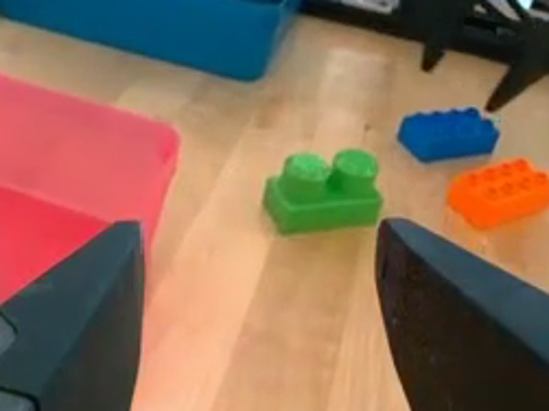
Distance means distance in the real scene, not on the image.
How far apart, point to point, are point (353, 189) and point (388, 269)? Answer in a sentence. As the crow flies, point (353, 189) to point (388, 269) is 32.2 centimeters.
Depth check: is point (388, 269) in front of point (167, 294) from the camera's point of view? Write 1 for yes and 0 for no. 1
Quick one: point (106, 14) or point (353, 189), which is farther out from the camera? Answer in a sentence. Of point (353, 189) and point (106, 14), the one with the larger depth is point (106, 14).
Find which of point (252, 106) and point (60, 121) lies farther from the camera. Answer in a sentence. As for point (252, 106) and point (60, 121), the farther away is point (252, 106).
